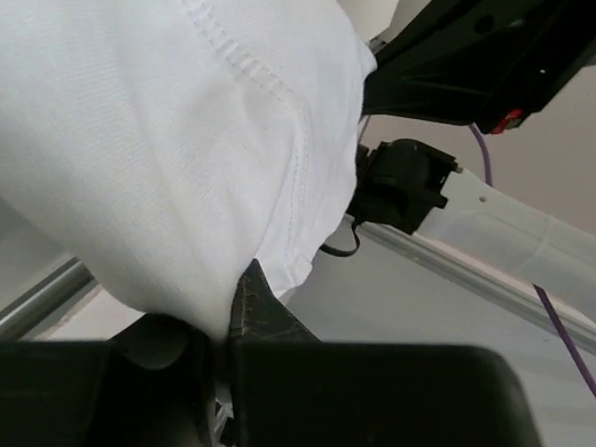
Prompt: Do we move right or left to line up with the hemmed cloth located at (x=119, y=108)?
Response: Left.

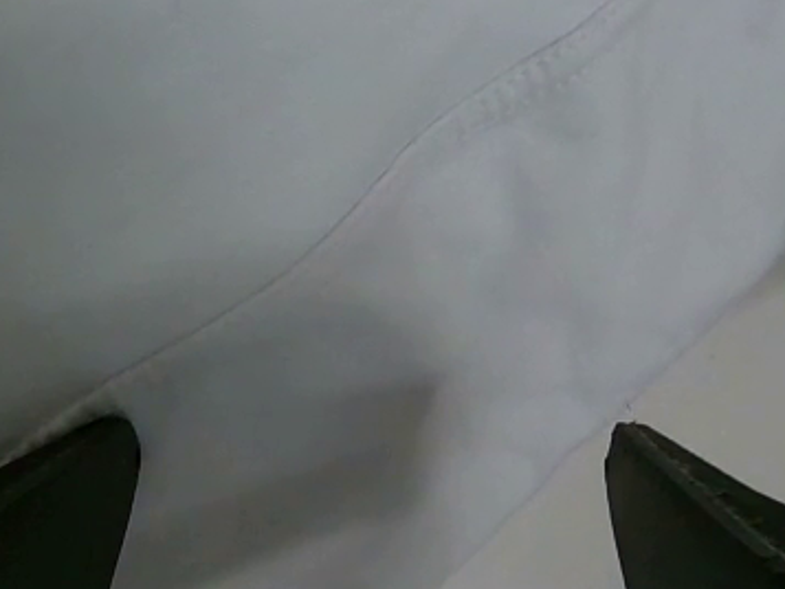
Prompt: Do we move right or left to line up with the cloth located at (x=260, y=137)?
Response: Left.

